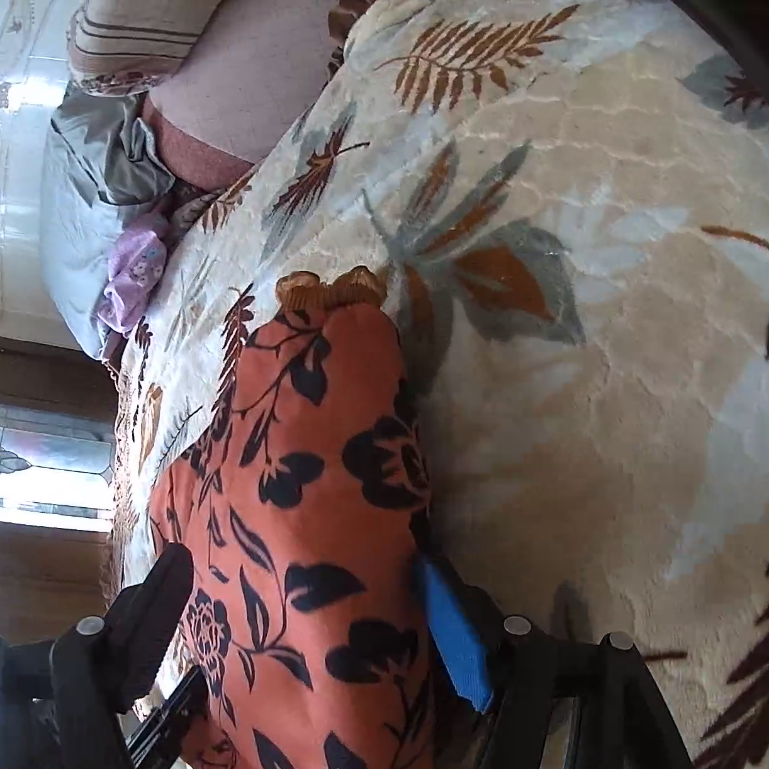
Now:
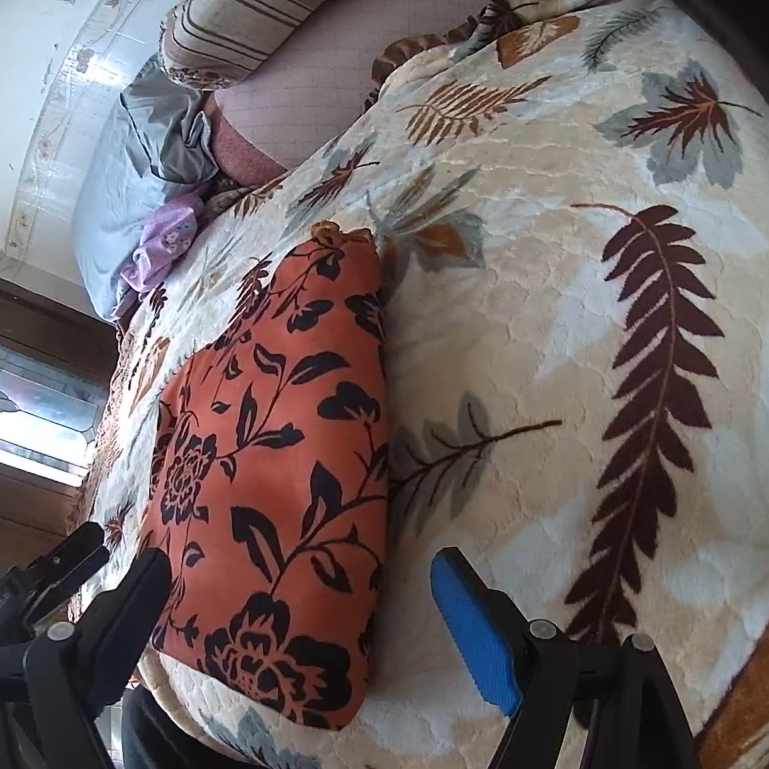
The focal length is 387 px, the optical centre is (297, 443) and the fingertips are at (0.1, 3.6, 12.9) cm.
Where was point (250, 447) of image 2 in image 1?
[267, 658]
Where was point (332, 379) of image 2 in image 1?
[341, 614]
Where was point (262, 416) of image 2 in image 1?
[270, 623]
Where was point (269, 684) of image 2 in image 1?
out of view
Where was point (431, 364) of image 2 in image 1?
[510, 525]
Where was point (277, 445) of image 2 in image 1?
[297, 673]
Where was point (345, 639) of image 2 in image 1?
out of view
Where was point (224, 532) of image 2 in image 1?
[251, 751]
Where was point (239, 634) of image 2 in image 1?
out of view
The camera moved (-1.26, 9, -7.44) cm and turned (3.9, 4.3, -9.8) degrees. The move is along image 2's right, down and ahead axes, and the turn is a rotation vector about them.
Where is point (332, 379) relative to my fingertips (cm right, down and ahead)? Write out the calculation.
In image 1: (341, 614)
Lens distortion: small
With the camera's turn undone = (341, 614) rotated by (-3.9, -4.3, 9.8) degrees = (280, 649)
Shift in y = 649 - 379 = 270 px
Pixels from centre = 649 - 443 = 206 px
Depth = (focal length · move down - pixels from centre · move ahead) / shift = (387 · 9 - 206 · (-7.44)) / 270 = (3483 - (-1532.64)) / 270 = 5015.64 / 270 = 18.6 cm
Right of the camera = (x - centre x) · depth / focal length = (332 - 297) · 18.6 / 387 = 1.7 cm
Down from the camera = (y - centre y) · depth / focal length = (379 - 443) · 18.6 / 387 = -3.1 cm
Offset = (right, down, depth) - fingertips = (1.7, -3.1, 18.6) - (0.1, 3.6, 12.9) = (1.6, -6.7, 5.7) cm
Would closing now pinch that exact spot? no
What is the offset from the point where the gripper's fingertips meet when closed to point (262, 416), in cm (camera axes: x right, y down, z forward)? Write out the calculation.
In image 1: (270, 623)
Lens distortion: small
With the camera's turn undone = (270, 623) rotated by (-3.9, -4.3, 9.8) degrees = (205, 648)
Shift in y = 648 - 416 = 232 px
Pixels from centre = 648 - 443 = 205 px
Depth = (focal length · move down - pixels from centre · move ahead) / shift = (387 · 9 - 205 · (-7.44)) / 232 = (3483 - (-1525.2)) / 232 = 5008.2 / 232 = 21.6 cm
Right of the camera = (x - centre x) · depth / focal length = (262 - 297) · 21.6 / 387 = -2.0 cm
Down from the camera = (y - centre y) · depth / focal length = (416 - 443) · 21.6 / 387 = -1.5 cm
Offset = (right, down, depth) - fingertips = (-2.0, -1.5, 21.6) - (0.1, 3.6, 12.9) = (-2.1, -5.1, 8.7) cm
Would closing now pinch that exact spot? no
